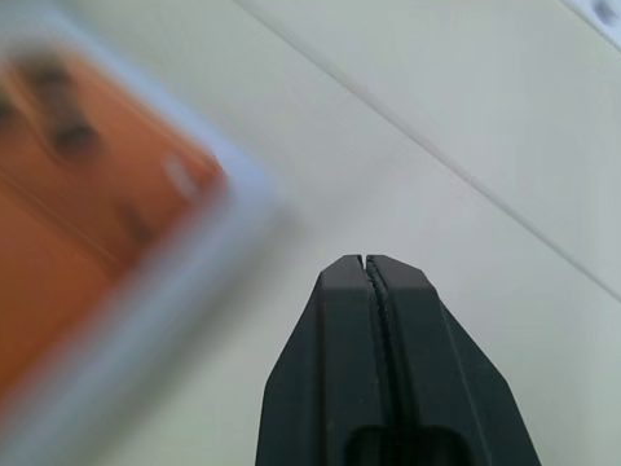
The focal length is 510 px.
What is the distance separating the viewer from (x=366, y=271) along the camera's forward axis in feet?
0.289

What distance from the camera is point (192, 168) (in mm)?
171

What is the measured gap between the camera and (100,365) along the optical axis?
135mm

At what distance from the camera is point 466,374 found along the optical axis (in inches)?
2.59

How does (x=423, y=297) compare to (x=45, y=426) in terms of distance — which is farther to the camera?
(x=45, y=426)

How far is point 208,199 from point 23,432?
0.276 feet

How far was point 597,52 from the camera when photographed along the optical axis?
1.126 feet

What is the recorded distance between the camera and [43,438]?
0.123 m

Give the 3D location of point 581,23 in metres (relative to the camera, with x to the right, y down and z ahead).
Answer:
(0.191, -0.147, 0.354)

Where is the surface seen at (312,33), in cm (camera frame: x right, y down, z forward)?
(0.1, -10.2, 26.1)

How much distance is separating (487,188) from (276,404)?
206 millimetres

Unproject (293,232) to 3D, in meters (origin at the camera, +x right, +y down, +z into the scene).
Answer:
(-0.006, 0.000, 0.193)

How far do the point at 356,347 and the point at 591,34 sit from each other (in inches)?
14.84

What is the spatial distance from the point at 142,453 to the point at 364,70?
0.658 feet

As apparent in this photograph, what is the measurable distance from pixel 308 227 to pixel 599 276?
14.7 centimetres

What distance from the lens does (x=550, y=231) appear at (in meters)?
0.244

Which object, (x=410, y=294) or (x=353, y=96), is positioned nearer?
(x=410, y=294)

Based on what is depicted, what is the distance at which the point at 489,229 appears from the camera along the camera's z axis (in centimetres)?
23.2

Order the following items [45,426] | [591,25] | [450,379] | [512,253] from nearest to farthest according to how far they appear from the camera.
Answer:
[450,379] → [45,426] → [512,253] → [591,25]

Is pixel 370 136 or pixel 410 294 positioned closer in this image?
pixel 410 294

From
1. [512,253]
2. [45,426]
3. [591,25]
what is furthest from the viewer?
[591,25]

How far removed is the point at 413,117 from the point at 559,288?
0.106 metres

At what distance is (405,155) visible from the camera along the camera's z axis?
238 millimetres
